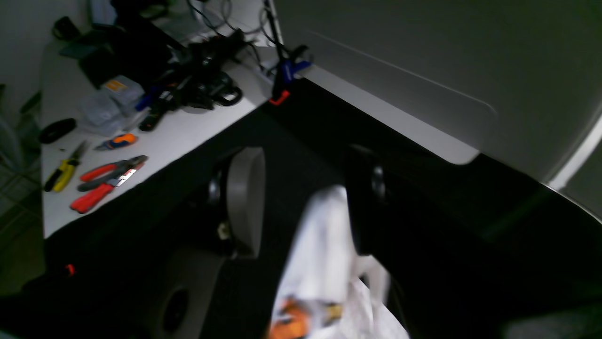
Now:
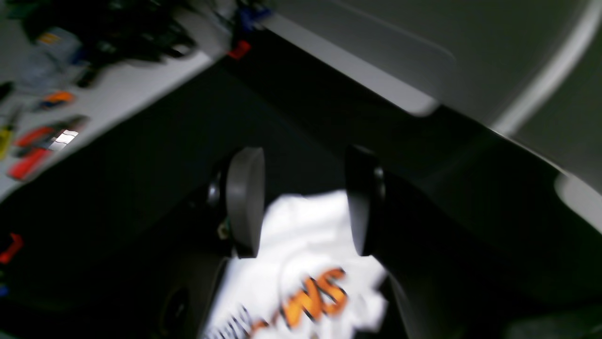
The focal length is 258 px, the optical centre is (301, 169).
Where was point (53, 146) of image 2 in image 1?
[113, 181]
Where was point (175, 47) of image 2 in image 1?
[223, 95]
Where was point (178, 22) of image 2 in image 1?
[226, 73]
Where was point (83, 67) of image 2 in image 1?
[143, 111]
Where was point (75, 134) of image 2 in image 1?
[133, 172]
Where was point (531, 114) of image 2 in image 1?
[580, 166]
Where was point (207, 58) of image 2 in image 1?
[250, 104]
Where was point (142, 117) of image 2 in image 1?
[191, 157]
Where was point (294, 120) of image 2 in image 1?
[331, 164]
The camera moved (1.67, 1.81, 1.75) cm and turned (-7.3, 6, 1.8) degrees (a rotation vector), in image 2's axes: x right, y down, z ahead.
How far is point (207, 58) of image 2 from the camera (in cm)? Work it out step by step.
Same point in image 1: (250, 104)
Lens distortion: small
Corrected for the turn = (250, 104) rotated by (7.3, -6, -1.8) degrees = (216, 67)
Shift in x = 216 - 207 = 9 px, too small to triangulate
Depth ≈ 59.5 cm
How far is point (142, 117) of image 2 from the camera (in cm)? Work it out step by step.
Same point in image 1: (191, 157)
Lens distortion: small
Corrected for the turn = (191, 157) rotated by (7.3, -6, -1.8) degrees = (155, 126)
Shift in x = 155 - 142 = 13 px
Pixels from centre = 155 - 301 = -146 px
Depth = (focal length * move right - pixels from centre * move ahead) / shift = (258 * 1.67 - (-146) * 1.75) / 13 = (430.86 - (-255.5)) / 13 = 686.36 / 13 = 52.8 cm
